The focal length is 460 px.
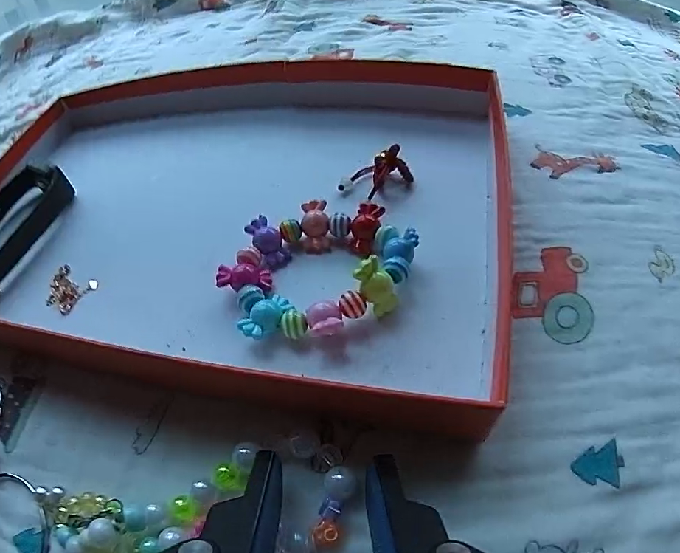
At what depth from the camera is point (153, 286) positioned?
178mm

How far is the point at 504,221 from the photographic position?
15.1 centimetres

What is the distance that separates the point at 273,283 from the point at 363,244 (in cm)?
3.7

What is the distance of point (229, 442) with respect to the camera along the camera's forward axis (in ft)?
0.436

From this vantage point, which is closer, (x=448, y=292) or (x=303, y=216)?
(x=448, y=292)

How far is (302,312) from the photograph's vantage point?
158mm

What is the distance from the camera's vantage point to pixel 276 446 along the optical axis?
0.131m

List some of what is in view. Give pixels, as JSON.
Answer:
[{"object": "beaded strand", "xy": [338, 483]}]

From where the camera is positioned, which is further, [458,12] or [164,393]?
[458,12]

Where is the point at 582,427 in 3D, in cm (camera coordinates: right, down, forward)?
(7.8, 4.5, 12.4)

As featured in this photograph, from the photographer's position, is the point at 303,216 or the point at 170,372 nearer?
the point at 170,372

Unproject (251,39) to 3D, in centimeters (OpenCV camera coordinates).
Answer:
(-7.0, -20.0, 33.7)

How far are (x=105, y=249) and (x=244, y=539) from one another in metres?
0.168

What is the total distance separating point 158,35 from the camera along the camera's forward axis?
388 mm

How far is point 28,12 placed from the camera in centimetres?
45.1

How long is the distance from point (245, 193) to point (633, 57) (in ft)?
1.094

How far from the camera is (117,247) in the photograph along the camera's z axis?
0.196 metres

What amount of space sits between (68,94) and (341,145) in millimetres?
218
